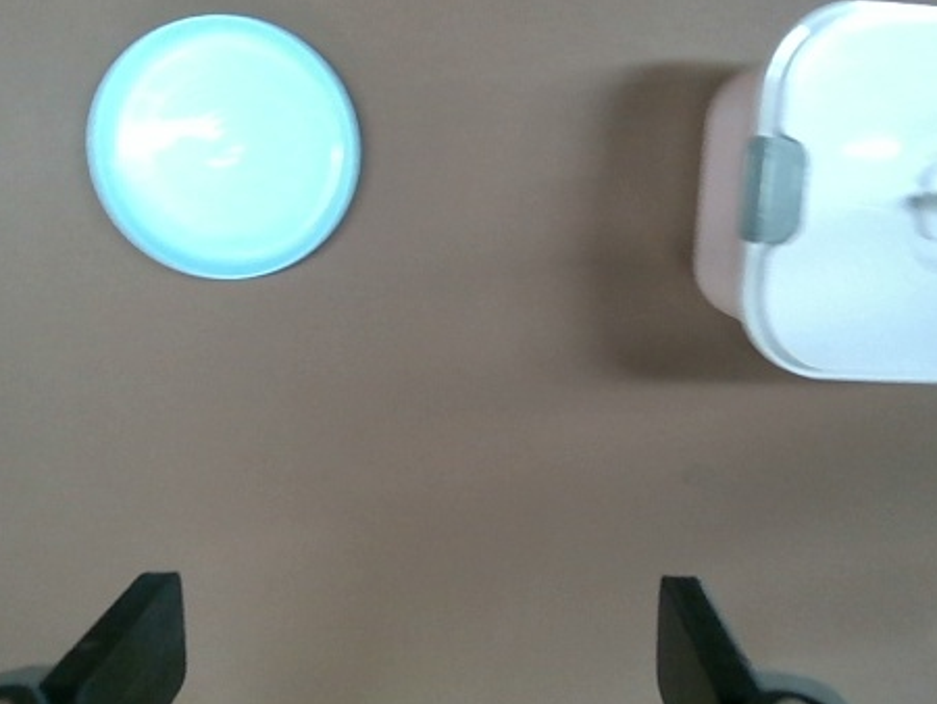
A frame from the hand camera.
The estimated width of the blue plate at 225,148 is 19 cm.
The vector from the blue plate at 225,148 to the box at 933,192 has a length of 48 cm.
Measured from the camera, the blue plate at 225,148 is 58 cm away.
